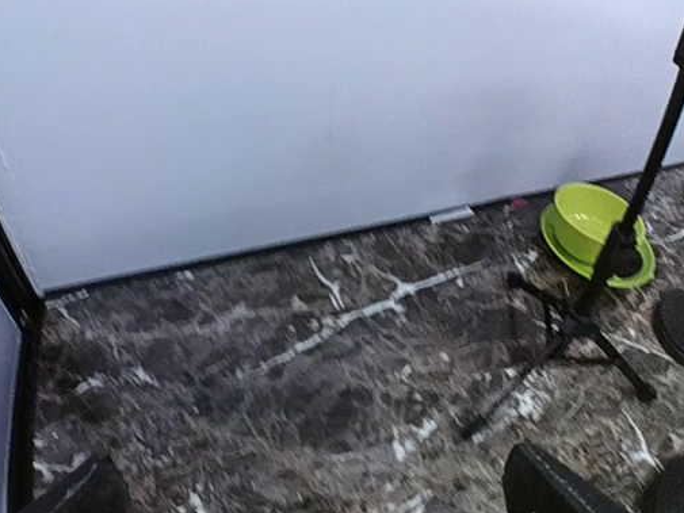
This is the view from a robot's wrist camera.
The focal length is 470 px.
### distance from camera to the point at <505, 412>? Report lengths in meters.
around 0.350 m

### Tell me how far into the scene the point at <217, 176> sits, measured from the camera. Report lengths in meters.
around 0.430 m

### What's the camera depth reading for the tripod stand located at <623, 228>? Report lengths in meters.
around 0.269 m

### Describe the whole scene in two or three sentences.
A dark, marble-patterned floor with pale veins meets a plain whitish wall panel with a dark strip along its base. On the right, a black tripod stand is set up in front of a lime-green bowl and plate. Dark gripper parts show at the bottom edge of the view.

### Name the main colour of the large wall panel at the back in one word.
White

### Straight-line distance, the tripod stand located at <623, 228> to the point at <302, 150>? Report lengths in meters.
around 0.298 m

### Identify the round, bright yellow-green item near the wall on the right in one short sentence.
It is a bowl sitting on a matching plate.

